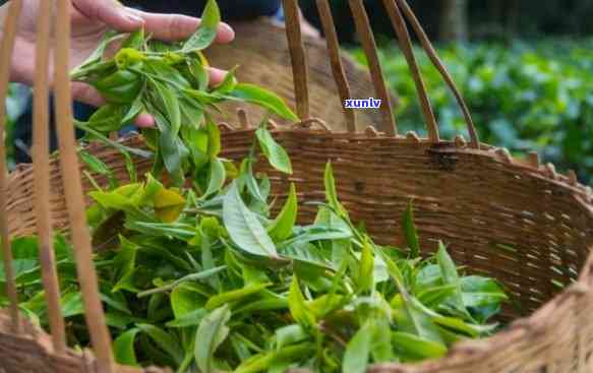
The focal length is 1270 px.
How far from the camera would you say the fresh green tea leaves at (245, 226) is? approx. 100.1 centimeters
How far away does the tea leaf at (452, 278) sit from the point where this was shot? approx. 99.9 centimeters
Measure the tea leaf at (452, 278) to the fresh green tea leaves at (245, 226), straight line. approx. 16.8 centimeters
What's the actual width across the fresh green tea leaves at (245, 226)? approx. 2.4 centimeters
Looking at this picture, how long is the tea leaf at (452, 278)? approx. 6.5 centimeters
